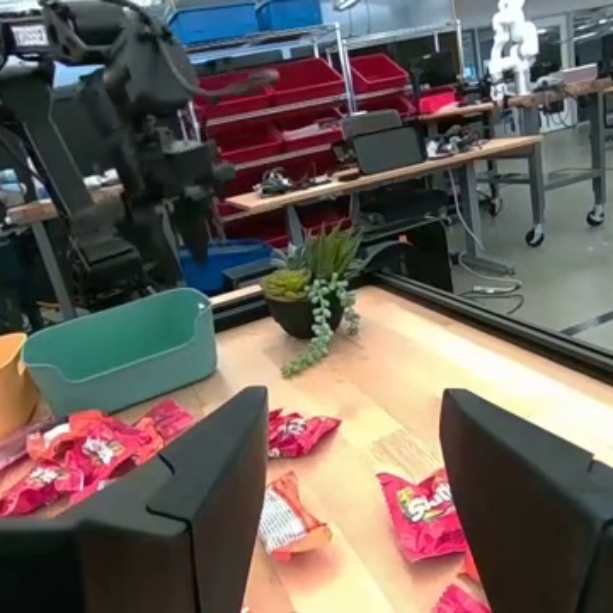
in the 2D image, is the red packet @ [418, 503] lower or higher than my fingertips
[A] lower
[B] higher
[A]
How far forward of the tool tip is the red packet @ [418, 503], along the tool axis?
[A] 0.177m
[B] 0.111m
[A]
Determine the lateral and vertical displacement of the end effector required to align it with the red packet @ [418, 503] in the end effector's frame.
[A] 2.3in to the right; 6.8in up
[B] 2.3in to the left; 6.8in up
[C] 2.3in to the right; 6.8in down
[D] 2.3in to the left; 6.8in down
[C]
